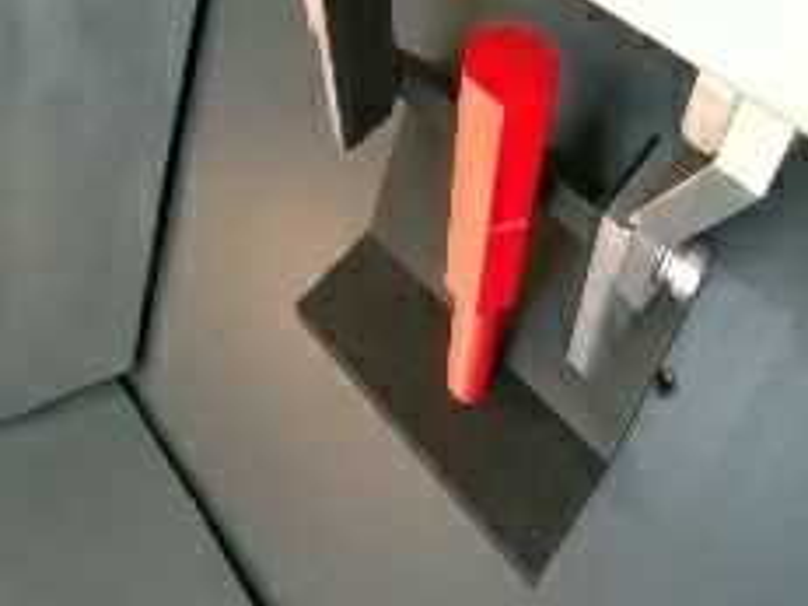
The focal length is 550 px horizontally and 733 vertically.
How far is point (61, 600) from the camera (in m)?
0.312
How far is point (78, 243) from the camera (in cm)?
32.3
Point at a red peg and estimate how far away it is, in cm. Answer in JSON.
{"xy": [512, 78], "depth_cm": 11.3}
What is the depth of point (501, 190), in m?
0.125
